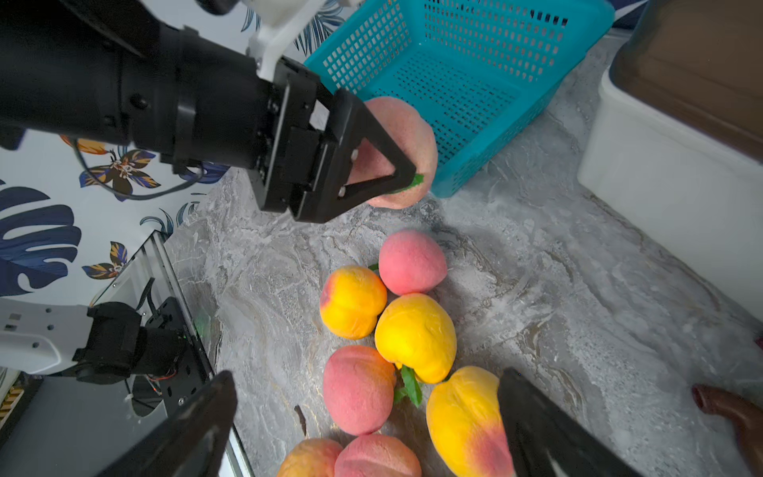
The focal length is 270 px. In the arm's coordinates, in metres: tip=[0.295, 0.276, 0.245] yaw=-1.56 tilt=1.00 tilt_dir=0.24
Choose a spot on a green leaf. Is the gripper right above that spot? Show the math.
Green leaf: at (409, 376)
Going straight down, the gripper lands at: (438, 388)
Error right in the picture ≈ -0.026 m
Error up in the picture ≈ 0.009 m
Picture right, in the arm's axes = (cos(yaw), sin(yaw)) = (cos(-1.56), sin(-1.56)) = (0.011, -1.000)
Picture up, in the arm's axes = (-sin(yaw), cos(yaw)) = (1.000, 0.011)
Move = error right · picture right + error up · picture up = -0.026 · (0.011, -1.000) + 0.009 · (1.000, 0.011) = (0.009, 0.026) m
New position = tip + move = (0.295, 0.276) + (0.009, 0.026) = (0.304, 0.302) m
Distance to move = √(0.009² + 0.026²) = 0.028 m
Lined up (within 0.02 m)? 0.028 ≥ 0.02, so no
